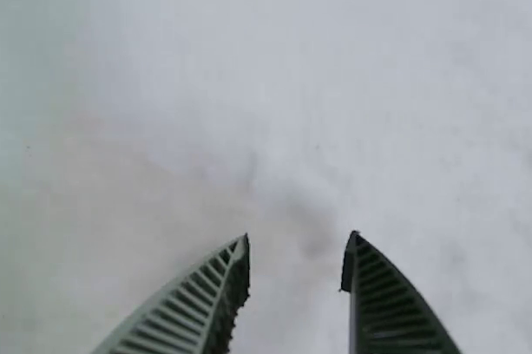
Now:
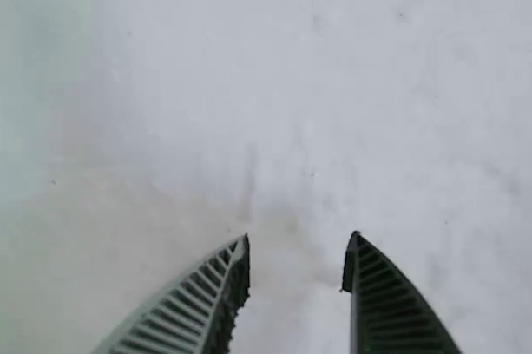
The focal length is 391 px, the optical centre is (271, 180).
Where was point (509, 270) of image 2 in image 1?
[528, 262]
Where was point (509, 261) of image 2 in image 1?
[530, 254]
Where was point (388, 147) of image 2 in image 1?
[409, 128]
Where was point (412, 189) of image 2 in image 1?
[433, 175]
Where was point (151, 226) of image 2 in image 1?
[143, 209]
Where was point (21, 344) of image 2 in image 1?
[6, 329]
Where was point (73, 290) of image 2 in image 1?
[59, 275]
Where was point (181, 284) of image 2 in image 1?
on the gripper
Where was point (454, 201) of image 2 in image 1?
[477, 190]
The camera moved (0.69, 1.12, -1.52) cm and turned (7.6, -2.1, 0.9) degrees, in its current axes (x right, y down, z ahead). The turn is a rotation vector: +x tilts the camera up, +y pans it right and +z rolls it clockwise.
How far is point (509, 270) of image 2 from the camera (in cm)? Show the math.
Match in image 1: (528, 262)
Lens distortion: small
Without the rotation = (528, 262) rotated by (-7.6, 2.1, -0.9) degrees = (561, 316)
Disparity in x = 561 - 509 = 52 px
Pixels from centre = 561 - 271 = 290 px
Depth = (focal length * move right - pixels from centre * move ahead) / disparity = (391 * 0.69 - 290 * (-1.52)) / 52 = (269.79 - (-440.8)) / 52 = 710.59 / 52 = 13.7 cm
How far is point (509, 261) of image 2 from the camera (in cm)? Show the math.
Match in image 1: (530, 254)
Lens distortion: small
Without the rotation = (530, 254) rotated by (-7.6, 2.1, -0.9) degrees = (562, 308)
Disparity in x = 562 - 509 = 53 px
Pixels from centre = 562 - 271 = 291 px
Depth = (focal length * move right - pixels from centre * move ahead) / disparity = (391 * 0.69 - 291 * (-1.52)) / 53 = (269.79 - (-442.32)) / 53 = 712.11 / 53 = 13.4 cm
